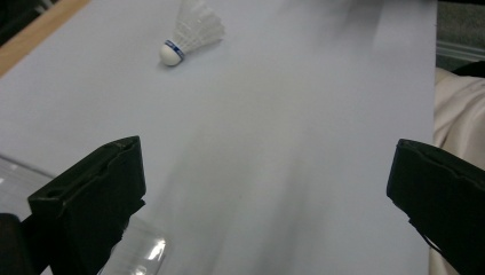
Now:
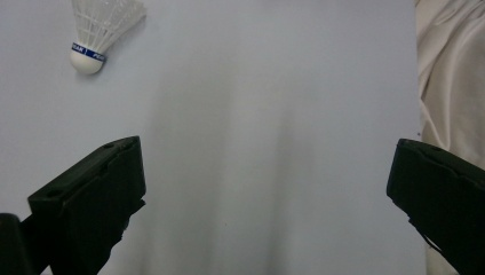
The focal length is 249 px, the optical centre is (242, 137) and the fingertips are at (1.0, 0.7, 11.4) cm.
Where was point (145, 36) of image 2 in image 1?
[217, 51]
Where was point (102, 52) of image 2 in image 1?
[184, 52]
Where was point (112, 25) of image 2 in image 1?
[199, 35]
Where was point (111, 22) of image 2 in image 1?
[199, 33]
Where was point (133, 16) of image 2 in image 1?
[215, 34]
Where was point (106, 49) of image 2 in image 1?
[187, 52]
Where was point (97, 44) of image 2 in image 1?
[183, 44]
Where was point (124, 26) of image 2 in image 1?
[206, 39]
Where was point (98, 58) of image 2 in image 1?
[179, 55]
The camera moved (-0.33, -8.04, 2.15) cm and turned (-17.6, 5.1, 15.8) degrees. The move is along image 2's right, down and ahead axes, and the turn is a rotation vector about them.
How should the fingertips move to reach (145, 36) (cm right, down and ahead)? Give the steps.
Match in image 1: (217, 51)
Lens distortion: small
Corrected for the turn = (217, 51) rotated by (17.6, -5.1, -15.8) degrees = (149, -34)
Shift in y = -34 - 36 = -70 px
Pixels from centre = -34 - 137 = -171 px
Depth = (focal length * move down - pixels from centre * move ahead) / shift = (249 * (-8.04) - (-171) * 2.15) / (-70) = (-2001.96 - (-367.65)) / (-70) = -1634.31 / (-70) = 23.3 cm
Right of the camera ≈ -9.1 cm
Down from the camera ≈ -9.6 cm
Offset = (right, down, depth) - fingertips = (-9.1, -9.6, 23.3) - (1.0, 0.7, 11.4) = (-10.1, -10.3, 11.9) cm
Is that point where the fingertips would close? no
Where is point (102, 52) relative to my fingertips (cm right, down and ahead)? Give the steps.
Match in image 1: (184, 52)
Lens distortion: small
Corrected for the turn = (184, 52) rotated by (17.6, -5.1, -15.8) degrees = (111, -22)
Shift in y = -22 - 52 = -74 px
Pixels from centre = -22 - 137 = -159 px
Depth = (focal length * move down - pixels from centre * move ahead) / shift = (249 * (-8.04) - (-159) * 2.15) / (-74) = (-2001.96 - (-341.85)) / (-74) = -1660.11 / (-74) = 22.4 cm
Right of the camera ≈ -12.7 cm
Down from the camera ≈ -7.8 cm
Offset = (right, down, depth) - fingertips = (-12.7, -7.8, 22.4) - (1.0, 0.7, 11.4) = (-13.7, -8.5, 11.0) cm
Is that point where the fingertips would close? no
